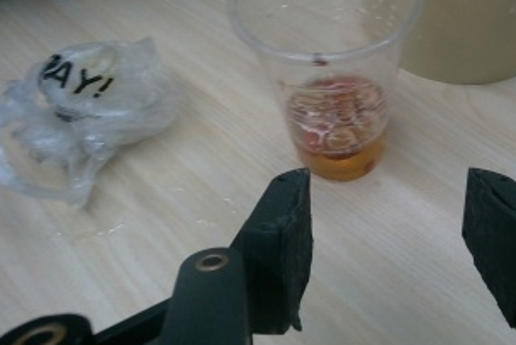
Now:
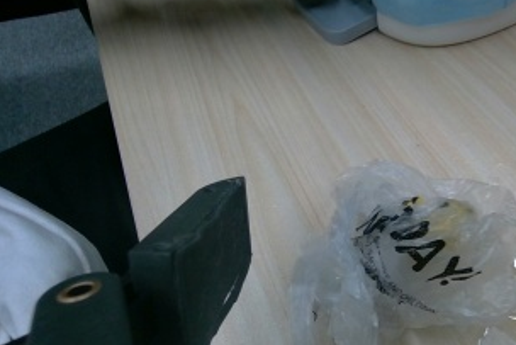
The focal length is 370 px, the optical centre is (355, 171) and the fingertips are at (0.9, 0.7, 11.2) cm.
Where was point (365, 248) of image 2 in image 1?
[45, 88]
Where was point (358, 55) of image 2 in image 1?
[86, 2]
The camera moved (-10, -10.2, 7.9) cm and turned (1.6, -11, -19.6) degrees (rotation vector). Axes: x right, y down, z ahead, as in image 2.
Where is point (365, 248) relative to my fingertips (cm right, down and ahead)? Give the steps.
Same point in image 1: (45, 88)
Lens distortion: small
Without the rotation = (45, 88) rotated by (-1.6, 11, 19.6) degrees = (188, 32)
Parallax in y = 32 - 248 = -216 px
Pixels from centre = 32 - 171 = -139 px
Depth = (focal length × move down - pixels from centre × move ahead) / parallax = (370 × (-10.2) - (-139) × 7.9) / (-216) = (-3774 - (-1098.1)) / (-216) = -2675.9 / (-216) = 12.4 cm
Right of the camera = (x - centre x) × depth / focal length = (365 - 355) × 12.4 / 370 = 0.3 cm
Down from the camera = (y - centre y) × depth / focal length = (248 - 171) × 12.4 / 370 = 2.6 cm
From the fingertips = (right, down, depth) - fingertips = (0.3, 2.6, 12.4) - (0.9, 0.7, 11.2) = (-0.6, 1.9, 1.2) cm
Between the fingers? no
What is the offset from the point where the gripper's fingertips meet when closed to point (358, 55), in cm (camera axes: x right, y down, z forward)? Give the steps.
Same point in image 1: (86, 2)
Lens distortion: small
Without the rotation = (86, 2) rotated by (-1.6, 11, 19.6) degrees = (244, -31)
Parallax in x = 244 - 358 = -114 px
Pixels from centre = 244 - 355 = -111 px
Depth = (focal length × move right - pixels from centre × move ahead) / parallax = (370 × (-10) - (-111) × 7.9) / (-114) = (-3700 - (-876.9)) / (-114) = -2823.1 / (-114) = 24.8 cm
Right of the camera = (x - centre x) × depth / focal length = (358 - 355) × 24.8 / 370 = 0.2 cm
Down from the camera = (y - centre y) × depth / focal length = (55 - 171) × 24.8 / 370 = -7.8 cm
From the fingertips = (right, down, depth) - fingertips = (0.2, -7.8, 24.8) - (0.9, 0.7, 11.2) = (-0.7, -8.5, 13.6) cm
Between the fingers? no
